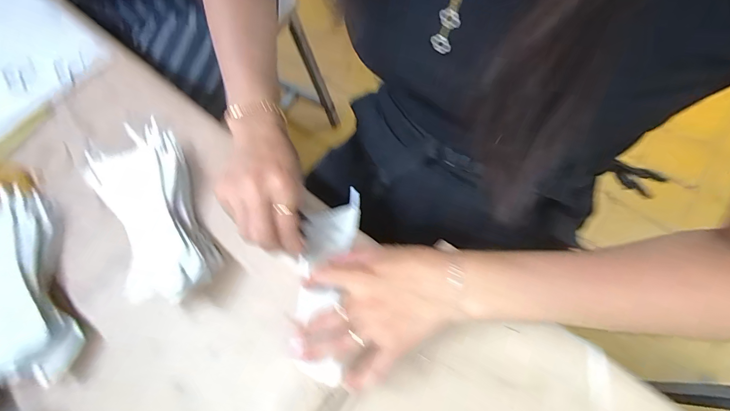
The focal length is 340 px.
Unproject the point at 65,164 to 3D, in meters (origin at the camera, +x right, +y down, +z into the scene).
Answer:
(-0.351, -0.048, 0.398)

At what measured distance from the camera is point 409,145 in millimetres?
369

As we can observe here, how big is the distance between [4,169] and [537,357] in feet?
2.059

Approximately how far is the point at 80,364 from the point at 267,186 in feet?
0.729

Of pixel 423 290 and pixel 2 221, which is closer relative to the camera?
pixel 423 290

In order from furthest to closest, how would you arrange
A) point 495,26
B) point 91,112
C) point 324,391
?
point 91,112 → point 324,391 → point 495,26

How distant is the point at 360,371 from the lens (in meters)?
0.271

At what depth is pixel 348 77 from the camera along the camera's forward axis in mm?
1502

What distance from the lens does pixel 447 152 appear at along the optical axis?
0.342 meters

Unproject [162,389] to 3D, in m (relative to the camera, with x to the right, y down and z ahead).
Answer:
(-0.172, 0.156, 0.288)

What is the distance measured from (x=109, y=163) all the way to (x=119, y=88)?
0.497ft

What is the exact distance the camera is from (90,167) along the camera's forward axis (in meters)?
0.358

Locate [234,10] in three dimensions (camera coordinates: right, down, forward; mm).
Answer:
(-130, -194, 337)

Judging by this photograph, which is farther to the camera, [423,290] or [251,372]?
[251,372]

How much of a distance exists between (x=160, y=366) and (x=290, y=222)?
165mm

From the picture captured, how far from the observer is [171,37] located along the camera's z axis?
2.100 feet

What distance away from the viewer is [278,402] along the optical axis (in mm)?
289

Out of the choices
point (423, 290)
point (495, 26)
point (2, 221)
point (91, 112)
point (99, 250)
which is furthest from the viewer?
point (91, 112)

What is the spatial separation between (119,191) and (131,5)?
45.5 cm

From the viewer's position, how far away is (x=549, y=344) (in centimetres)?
32.5

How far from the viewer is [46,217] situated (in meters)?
0.353

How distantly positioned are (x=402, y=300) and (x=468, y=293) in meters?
0.050

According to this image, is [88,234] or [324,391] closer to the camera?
[324,391]
